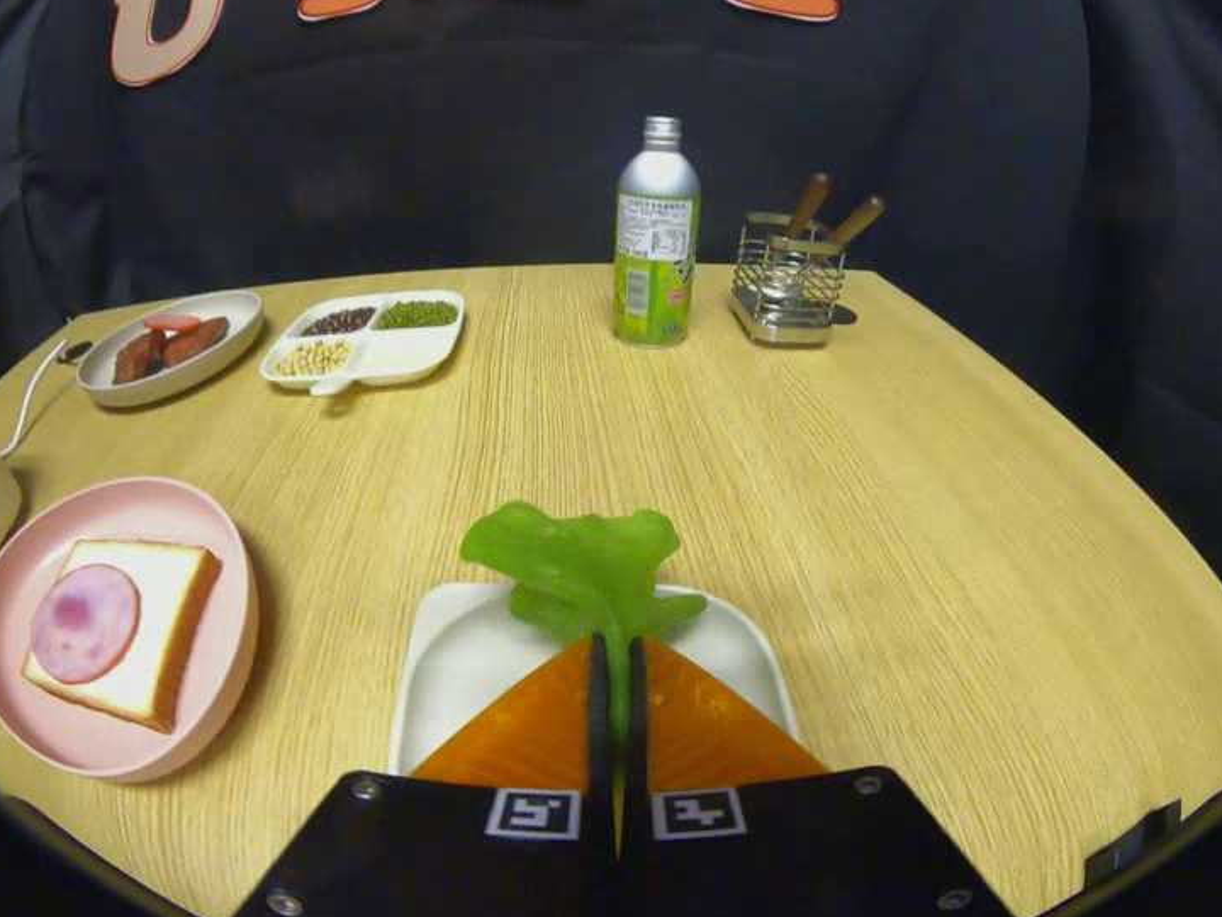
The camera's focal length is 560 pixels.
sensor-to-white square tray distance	203 millimeters.
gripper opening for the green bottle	65 millimeters.
